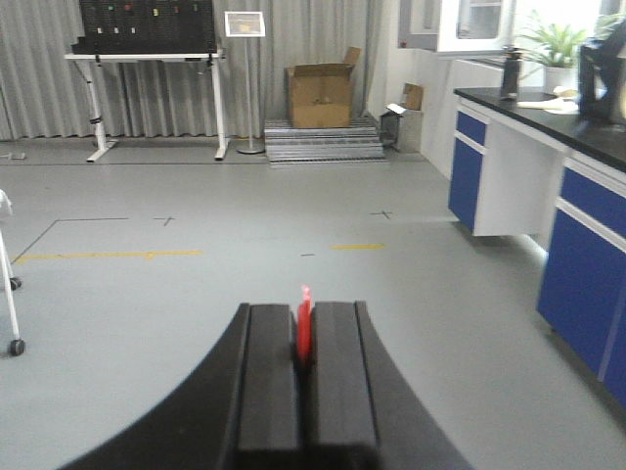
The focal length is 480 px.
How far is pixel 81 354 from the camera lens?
5.586 feet

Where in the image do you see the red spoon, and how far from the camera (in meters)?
(305, 339), 0.098 meters

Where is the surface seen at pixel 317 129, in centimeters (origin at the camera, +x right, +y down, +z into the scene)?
(12.7, -69.3, 401.4)

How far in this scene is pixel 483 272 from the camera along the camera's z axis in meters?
2.23

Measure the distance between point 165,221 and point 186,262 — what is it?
0.54 meters

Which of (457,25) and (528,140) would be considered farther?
(457,25)

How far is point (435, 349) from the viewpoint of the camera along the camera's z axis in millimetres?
1725

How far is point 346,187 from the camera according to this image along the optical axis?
3301 millimetres

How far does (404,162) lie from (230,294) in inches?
88.33

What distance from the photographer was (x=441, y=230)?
264.9 cm

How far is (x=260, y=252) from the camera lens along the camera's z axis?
7.911 feet

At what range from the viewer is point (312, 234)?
2.61 m

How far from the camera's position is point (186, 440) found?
0.07 m

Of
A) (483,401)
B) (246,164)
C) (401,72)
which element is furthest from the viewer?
(401,72)

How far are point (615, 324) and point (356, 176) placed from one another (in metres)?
2.25

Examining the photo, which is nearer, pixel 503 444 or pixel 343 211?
pixel 503 444

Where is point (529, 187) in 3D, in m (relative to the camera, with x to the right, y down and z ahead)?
(1.073, -0.120, 2.291)

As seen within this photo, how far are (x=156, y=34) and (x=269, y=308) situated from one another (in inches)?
151.69
